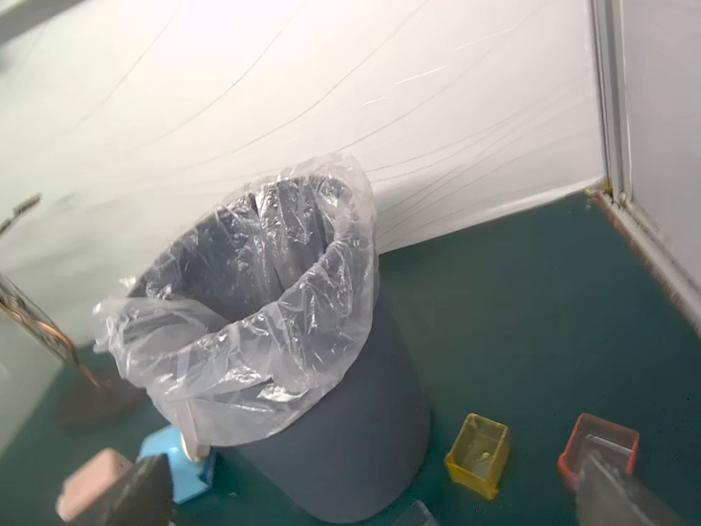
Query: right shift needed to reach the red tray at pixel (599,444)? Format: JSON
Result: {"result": true}
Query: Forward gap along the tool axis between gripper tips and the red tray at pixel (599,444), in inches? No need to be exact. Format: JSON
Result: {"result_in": 9}
